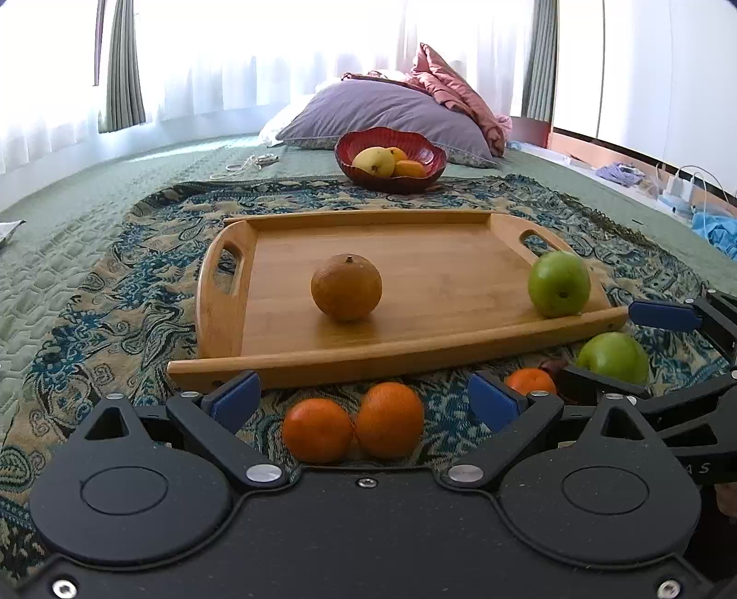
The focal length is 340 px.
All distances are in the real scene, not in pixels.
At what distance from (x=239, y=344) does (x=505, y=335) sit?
185mm

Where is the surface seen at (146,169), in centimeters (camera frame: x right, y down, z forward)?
(-71.9, -39.2, 90.2)

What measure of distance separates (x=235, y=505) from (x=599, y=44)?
185.3 centimetres

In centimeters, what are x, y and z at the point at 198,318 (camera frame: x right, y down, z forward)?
(-11.5, 1.9, 21.4)

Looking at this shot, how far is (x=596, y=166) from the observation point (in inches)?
49.90

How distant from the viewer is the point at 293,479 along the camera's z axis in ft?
0.194

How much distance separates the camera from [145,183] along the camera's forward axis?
0.717 meters

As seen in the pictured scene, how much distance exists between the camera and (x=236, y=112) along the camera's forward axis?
145.6 cm

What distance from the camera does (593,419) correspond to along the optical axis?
0.237 feet

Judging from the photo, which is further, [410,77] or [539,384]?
[410,77]

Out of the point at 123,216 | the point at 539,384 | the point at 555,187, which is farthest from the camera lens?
the point at 555,187

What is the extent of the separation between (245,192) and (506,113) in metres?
1.693

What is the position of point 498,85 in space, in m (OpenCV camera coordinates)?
(0.718, -1.118, 1.541)

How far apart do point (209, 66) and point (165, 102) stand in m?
0.290

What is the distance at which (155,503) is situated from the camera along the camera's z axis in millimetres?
44

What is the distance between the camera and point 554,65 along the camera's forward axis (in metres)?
1.370

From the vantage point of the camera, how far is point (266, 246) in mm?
365

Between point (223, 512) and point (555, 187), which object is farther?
point (555, 187)

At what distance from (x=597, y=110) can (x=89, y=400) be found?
183.5cm

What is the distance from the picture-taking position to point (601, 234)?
0.490 metres

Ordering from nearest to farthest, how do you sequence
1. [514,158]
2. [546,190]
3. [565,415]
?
[565,415]
[546,190]
[514,158]

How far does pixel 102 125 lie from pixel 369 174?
1.470m

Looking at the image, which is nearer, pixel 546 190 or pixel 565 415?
pixel 565 415
